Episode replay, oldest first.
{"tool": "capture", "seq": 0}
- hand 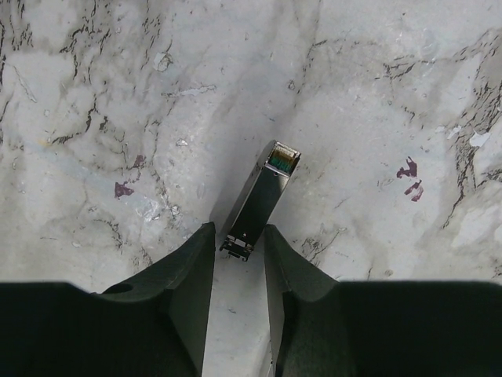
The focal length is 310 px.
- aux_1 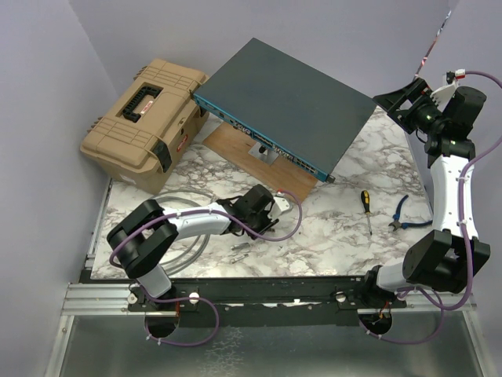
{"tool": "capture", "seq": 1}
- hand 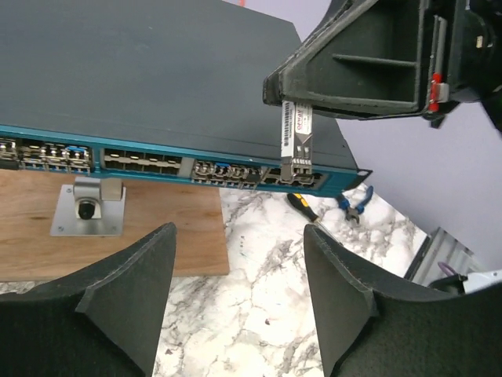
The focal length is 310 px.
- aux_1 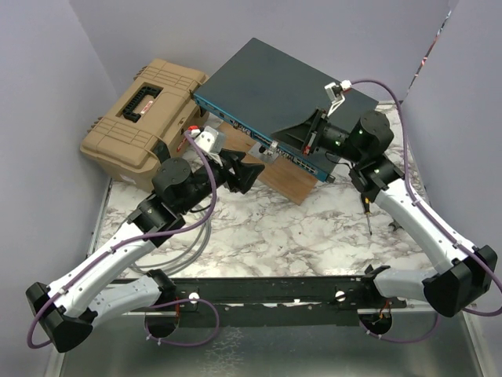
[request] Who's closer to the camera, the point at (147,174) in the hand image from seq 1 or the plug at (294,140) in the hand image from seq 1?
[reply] The plug at (294,140) in the hand image from seq 1
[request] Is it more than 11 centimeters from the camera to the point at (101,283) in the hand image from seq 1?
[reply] No
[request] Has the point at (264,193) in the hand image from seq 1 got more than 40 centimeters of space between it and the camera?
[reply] Yes
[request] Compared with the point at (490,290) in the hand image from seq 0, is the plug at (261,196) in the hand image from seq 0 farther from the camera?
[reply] Yes
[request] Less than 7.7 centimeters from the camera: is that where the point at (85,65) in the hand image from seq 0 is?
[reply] No
